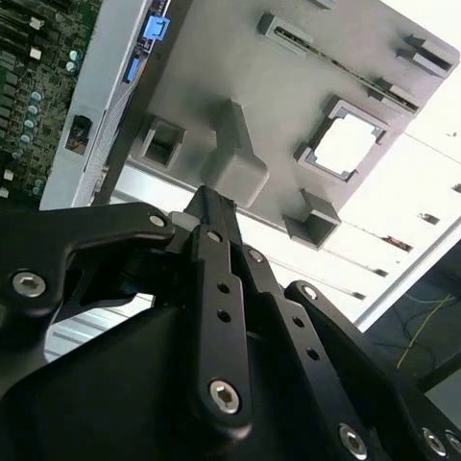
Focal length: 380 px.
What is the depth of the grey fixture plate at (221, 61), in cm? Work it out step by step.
True size ~ 21.6 cm
Edges: (172, 44), (390, 144)
Apparent size = sqrt((390 - 172)**2 + (144 - 44)**2) = 240 px
Depth = focal length * true size / apparent size = 380 * 21.6 / 240 = 34.2 cm
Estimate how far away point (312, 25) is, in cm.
30.1
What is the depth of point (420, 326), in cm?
159.4
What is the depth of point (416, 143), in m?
0.35
